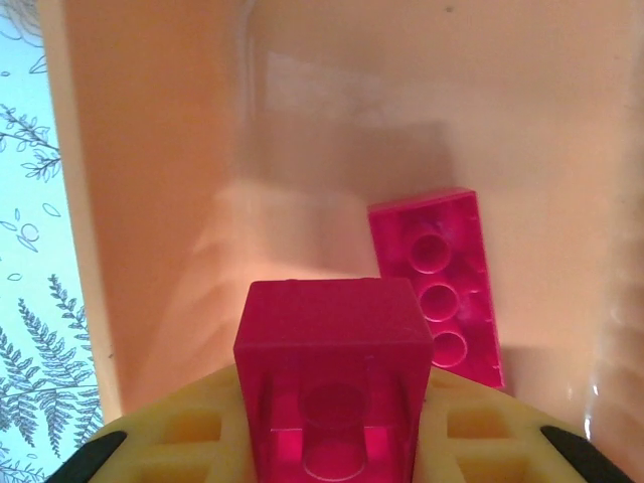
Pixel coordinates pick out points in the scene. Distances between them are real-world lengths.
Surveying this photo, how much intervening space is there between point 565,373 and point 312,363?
12.4cm

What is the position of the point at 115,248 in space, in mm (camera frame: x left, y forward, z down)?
(49, 91, 1)

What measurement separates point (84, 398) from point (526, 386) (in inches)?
7.32

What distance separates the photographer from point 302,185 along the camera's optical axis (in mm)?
138

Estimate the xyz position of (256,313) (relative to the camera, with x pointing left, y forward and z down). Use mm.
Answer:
(12, 69, 13)

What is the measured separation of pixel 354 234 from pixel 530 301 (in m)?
0.07

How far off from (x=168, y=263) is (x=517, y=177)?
0.11 meters

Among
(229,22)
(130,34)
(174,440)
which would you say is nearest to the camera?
(174,440)

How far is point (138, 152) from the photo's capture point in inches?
3.81

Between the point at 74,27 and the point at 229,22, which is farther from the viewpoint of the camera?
the point at 229,22

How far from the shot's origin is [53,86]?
7.9cm

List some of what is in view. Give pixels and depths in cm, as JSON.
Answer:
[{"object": "red lego", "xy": [332, 372], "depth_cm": 6.4}]

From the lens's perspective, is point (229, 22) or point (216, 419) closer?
point (216, 419)

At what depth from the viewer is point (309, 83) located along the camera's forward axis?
13.0cm

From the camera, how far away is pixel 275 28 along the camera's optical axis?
0.12 metres

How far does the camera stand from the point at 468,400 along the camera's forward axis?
7.1cm

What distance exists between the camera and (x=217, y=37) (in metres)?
0.12

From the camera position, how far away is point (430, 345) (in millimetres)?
62
